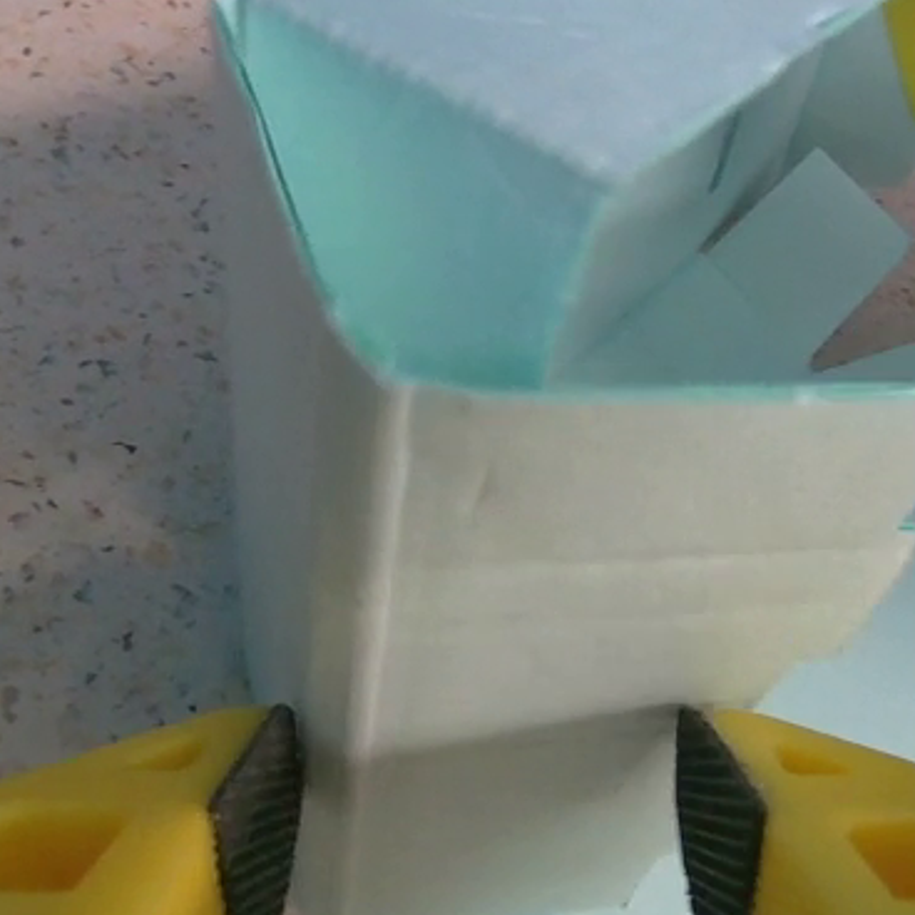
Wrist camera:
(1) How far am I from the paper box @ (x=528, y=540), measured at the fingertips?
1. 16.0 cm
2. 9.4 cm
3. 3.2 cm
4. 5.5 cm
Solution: 3. 3.2 cm
